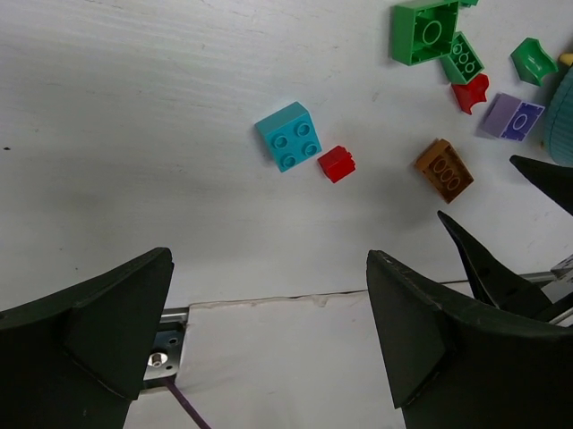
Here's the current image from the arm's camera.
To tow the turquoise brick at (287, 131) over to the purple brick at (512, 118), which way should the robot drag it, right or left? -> right
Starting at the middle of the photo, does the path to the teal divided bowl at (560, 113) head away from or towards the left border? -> away from
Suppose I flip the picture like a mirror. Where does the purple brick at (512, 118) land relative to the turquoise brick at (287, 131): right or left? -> left
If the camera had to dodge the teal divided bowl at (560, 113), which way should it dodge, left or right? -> left
